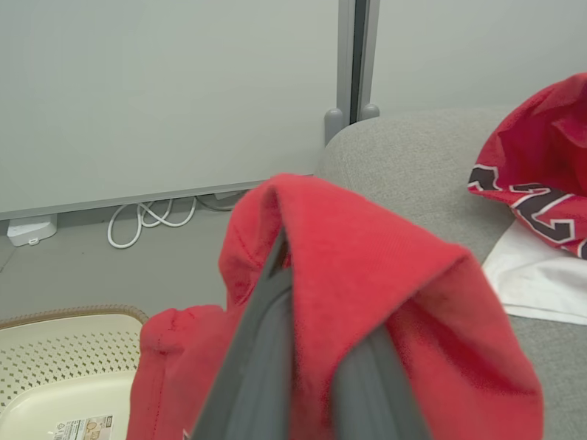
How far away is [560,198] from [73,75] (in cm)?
72.9

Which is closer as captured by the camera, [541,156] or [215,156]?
[541,156]

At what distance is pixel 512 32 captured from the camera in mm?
655

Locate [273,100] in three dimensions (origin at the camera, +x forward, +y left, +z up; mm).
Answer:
(705, 39, 236)

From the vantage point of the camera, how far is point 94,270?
0.766 meters

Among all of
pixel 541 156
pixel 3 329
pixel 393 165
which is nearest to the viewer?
pixel 541 156

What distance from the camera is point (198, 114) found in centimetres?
70.4

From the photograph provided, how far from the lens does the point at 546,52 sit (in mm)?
688

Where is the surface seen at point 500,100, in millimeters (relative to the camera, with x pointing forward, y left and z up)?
(757, -457, 264)

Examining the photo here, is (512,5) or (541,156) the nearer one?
(541,156)

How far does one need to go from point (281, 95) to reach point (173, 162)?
0.884 feet

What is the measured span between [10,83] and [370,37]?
638 mm

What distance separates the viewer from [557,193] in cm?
24.3

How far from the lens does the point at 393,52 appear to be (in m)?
0.668

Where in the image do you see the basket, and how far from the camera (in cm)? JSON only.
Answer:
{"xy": [30, 362], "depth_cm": 54.3}

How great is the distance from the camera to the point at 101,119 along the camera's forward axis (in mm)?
687

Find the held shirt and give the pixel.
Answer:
(362, 267)

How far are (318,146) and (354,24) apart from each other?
0.832ft

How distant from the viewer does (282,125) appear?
74.3 centimetres
